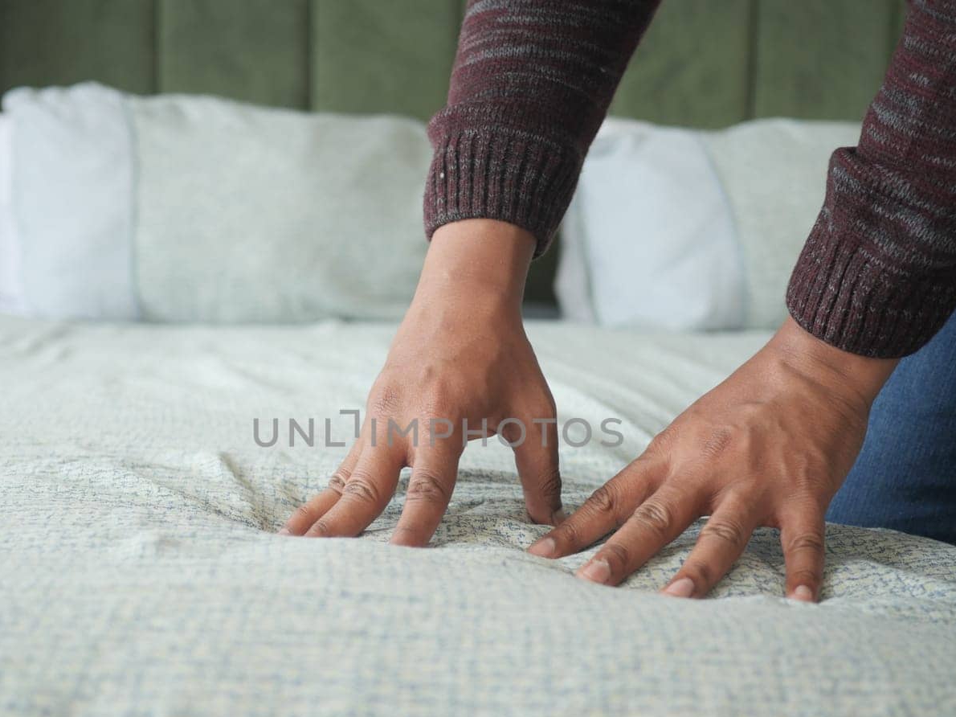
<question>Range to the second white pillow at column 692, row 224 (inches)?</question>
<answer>69.0 in</answer>
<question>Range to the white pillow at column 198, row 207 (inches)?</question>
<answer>65.8 in</answer>
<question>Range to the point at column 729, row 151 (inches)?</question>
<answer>72.7 in</answer>
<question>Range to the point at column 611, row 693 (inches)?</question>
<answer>19.4 in</answer>
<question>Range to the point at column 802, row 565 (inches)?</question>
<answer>25.8 in</answer>
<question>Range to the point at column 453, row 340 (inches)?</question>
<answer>29.7 in</answer>
